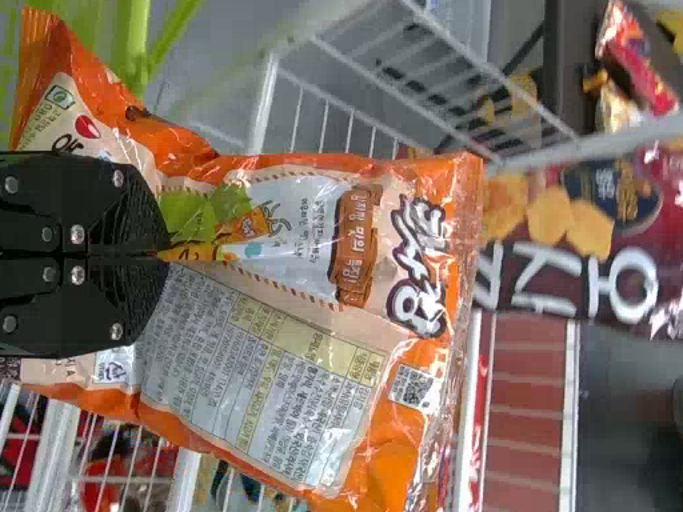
| measured distance the point at (610, 67) to the bag @ (299, 334) | 115 centimetres |
| the bag @ (299, 334) distance from viewpoint | 16 centimetres |
| nearer the camera, the point at (610, 67) or the point at (42, 242) | the point at (42, 242) |
| depth difference (the point at (176, 499) farther than the point at (130, 315)) | 14 centimetres |
| the point at (612, 315) depth from viewpoint | 35 centimetres |
